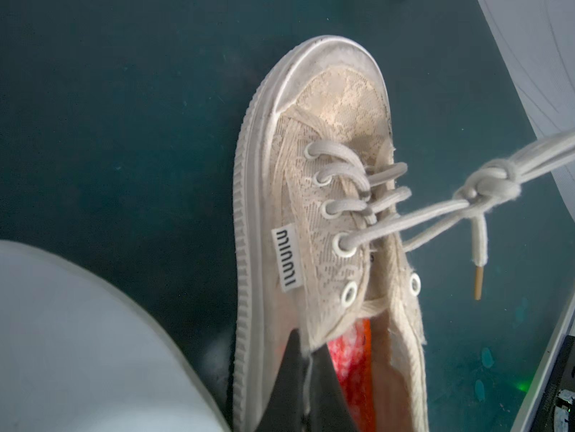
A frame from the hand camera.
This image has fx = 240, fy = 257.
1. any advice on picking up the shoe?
grip it firmly by the side or the heel rather than pulling on the laces.
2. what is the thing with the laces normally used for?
wearing on a foot
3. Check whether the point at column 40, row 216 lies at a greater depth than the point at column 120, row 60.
No.
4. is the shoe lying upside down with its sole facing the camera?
no, it's the right way up, with its top facing the camera.
